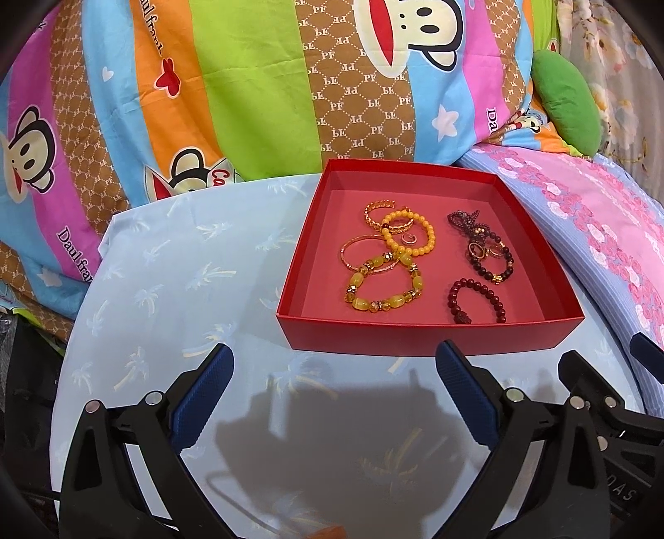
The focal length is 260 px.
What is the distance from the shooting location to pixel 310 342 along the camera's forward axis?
0.18 meters

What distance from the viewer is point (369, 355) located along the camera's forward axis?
0.18 meters

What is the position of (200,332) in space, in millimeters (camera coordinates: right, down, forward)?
(-121, 58, 208)

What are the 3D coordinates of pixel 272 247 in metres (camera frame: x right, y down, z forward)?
(-0.066, -0.024, 0.279)

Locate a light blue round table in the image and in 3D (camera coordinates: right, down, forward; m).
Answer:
[173,290], at (-0.177, 0.024, 0.245)

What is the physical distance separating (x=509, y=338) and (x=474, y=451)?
3.39 inches

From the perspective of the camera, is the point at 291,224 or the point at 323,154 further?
the point at 323,154

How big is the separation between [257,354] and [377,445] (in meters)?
0.12

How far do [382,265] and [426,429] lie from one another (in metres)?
0.16

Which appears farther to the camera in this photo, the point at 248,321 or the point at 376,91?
the point at 376,91

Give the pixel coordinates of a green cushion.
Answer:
(565,103)

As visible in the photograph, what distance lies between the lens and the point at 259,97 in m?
0.28

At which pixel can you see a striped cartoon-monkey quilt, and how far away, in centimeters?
(249, 83), 26.1 centimeters

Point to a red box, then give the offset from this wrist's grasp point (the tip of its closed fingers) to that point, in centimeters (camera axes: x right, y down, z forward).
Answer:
(415,337), offset (5.4, 1.0, 2.5)

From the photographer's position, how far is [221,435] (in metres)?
0.14

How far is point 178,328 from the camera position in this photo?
21.0 centimetres

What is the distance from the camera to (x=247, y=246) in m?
0.28

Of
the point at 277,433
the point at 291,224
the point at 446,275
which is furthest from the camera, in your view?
the point at 291,224

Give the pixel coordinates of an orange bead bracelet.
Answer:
[408,238]

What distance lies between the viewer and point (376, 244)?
0.27 meters

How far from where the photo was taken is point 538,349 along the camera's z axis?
165mm

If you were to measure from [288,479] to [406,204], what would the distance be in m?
0.32

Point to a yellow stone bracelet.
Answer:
(384, 285)
